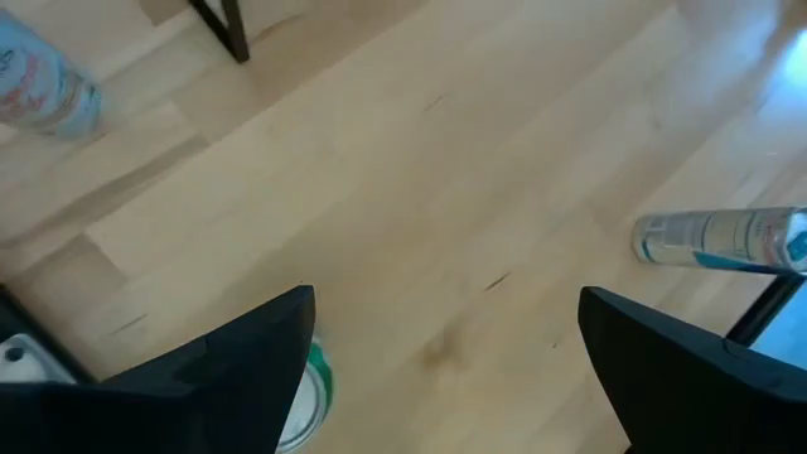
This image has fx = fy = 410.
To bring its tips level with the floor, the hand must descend 9.5 inches.
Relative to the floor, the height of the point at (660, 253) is 1.3 inches.
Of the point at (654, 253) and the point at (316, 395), the point at (316, 395) is higher.
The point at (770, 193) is 0.0 inches above the floor.
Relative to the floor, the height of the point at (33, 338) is 0.7 inches.
